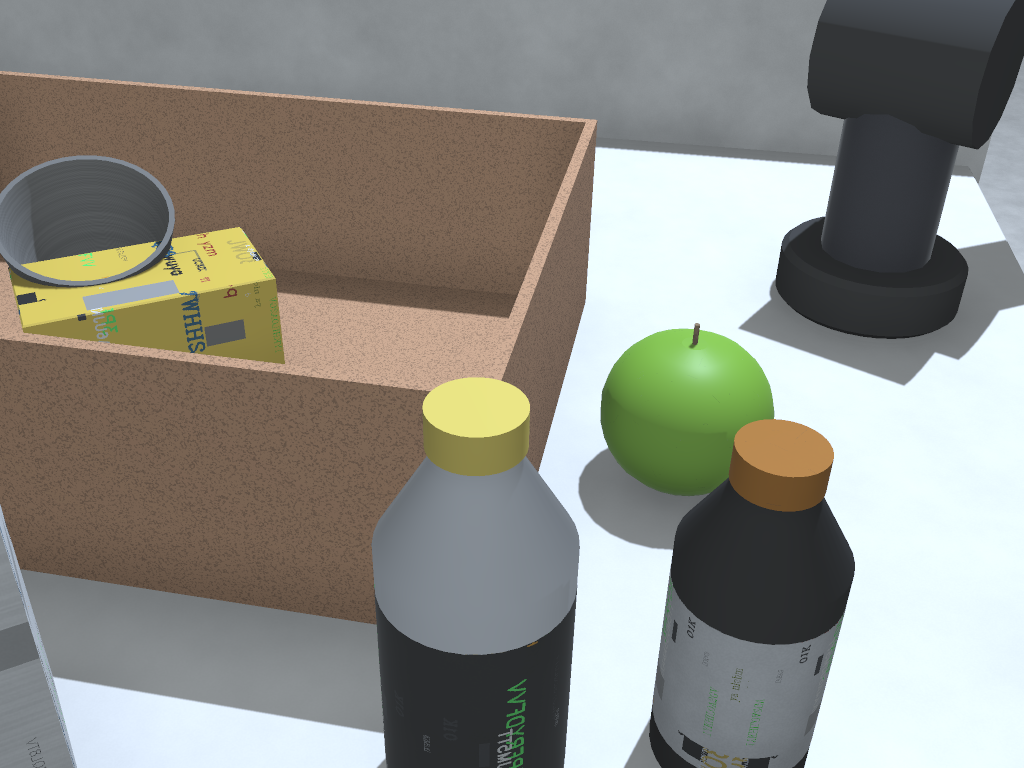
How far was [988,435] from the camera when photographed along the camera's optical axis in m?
0.57

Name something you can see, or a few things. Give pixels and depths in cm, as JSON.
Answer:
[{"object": "bottle", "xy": [475, 593], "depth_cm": 29.8}]

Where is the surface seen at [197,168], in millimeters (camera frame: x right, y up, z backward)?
(-200, 137, -682)

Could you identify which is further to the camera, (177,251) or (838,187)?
(838,187)

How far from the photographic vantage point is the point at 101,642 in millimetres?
435

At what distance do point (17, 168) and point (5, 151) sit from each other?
0.01 metres

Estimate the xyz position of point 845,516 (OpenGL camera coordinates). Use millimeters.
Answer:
(159, -63, -512)

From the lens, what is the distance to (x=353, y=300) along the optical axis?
26.66 inches

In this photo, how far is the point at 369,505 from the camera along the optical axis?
41.2 cm

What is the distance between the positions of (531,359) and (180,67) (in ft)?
2.17

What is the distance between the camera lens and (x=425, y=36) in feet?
3.03

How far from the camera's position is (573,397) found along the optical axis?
0.59 m

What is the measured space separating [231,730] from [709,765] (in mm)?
176

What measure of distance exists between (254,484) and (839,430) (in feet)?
1.04

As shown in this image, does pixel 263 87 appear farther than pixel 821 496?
Yes

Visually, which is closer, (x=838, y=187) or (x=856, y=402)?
(x=856, y=402)

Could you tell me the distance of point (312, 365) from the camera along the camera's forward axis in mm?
611

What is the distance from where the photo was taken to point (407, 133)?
2.110 feet
